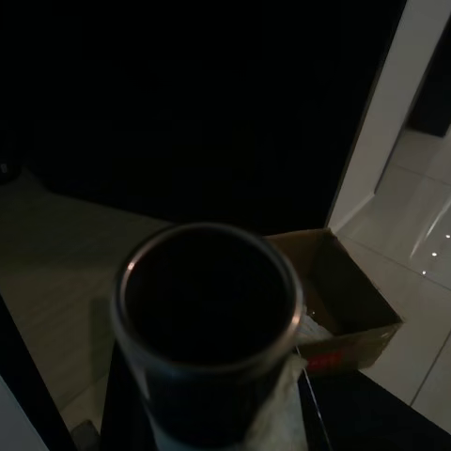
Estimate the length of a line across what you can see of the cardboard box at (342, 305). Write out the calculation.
Actual size ≈ 30.9 cm
Edges: (320, 229), (360, 367)
Apparent size = √((360 − 320)² + (367 − 229)²) = 144 px
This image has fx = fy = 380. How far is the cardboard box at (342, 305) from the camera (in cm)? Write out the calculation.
Depth = focal length × actual size / apparent size = 380 × 30.9 / 144 = 81.5 cm
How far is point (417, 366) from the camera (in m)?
0.812
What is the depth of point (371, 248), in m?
1.052
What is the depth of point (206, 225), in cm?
10.3
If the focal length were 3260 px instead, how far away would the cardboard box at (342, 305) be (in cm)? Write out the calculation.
Depth = focal length × actual size / apparent size = 3260 × 30.9 / 144 = 699.5 cm
